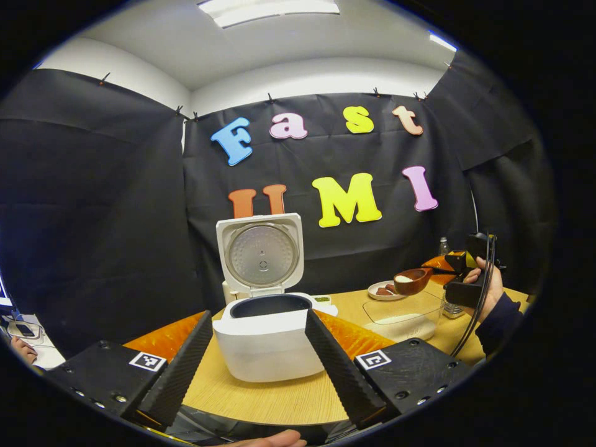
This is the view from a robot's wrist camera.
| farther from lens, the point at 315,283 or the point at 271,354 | the point at 315,283 |
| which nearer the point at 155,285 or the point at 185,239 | the point at 155,285 |
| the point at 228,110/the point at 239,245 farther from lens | the point at 228,110 |
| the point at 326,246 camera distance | 96 cm |
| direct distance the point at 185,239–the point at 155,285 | 33 cm |
